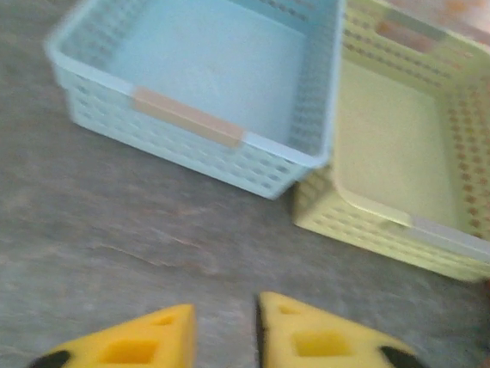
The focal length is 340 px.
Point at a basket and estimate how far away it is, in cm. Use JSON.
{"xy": [208, 73], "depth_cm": 36.7}
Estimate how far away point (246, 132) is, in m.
0.233
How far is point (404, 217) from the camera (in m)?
0.243
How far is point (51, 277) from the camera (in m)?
0.234
